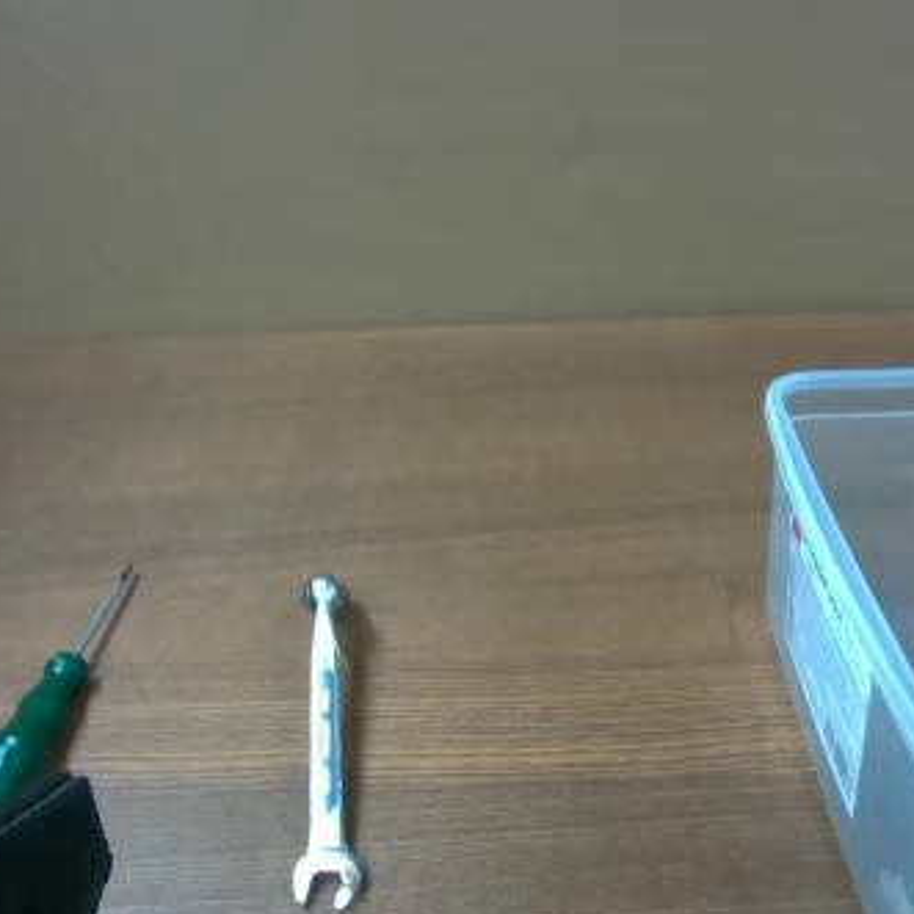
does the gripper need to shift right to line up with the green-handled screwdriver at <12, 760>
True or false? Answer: false
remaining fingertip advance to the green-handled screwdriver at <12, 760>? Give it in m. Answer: 0.155
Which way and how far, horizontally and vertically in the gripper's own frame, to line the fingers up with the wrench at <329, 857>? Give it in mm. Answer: left by 61, down by 144
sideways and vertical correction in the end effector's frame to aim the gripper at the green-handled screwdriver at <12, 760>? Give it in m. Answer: left by 0.172, down by 0.135
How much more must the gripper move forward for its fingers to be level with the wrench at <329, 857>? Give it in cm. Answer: 12.4
